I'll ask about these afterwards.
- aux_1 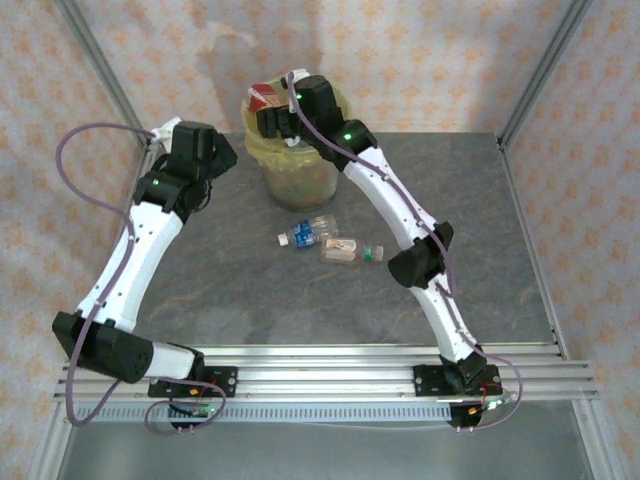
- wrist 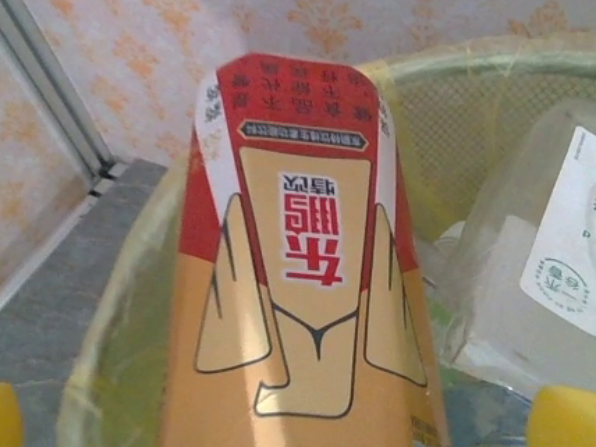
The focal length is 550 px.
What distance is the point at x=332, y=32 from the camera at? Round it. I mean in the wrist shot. 38 centimetres
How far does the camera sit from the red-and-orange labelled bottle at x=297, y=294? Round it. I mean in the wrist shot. 12 centimetres
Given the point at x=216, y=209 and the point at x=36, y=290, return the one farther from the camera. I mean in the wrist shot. The point at x=36, y=290
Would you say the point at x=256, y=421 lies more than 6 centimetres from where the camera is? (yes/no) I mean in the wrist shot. Yes
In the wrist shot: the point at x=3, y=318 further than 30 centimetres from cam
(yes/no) Yes
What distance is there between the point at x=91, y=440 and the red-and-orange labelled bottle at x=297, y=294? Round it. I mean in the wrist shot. 8 centimetres
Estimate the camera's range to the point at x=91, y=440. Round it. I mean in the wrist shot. 16 centimetres
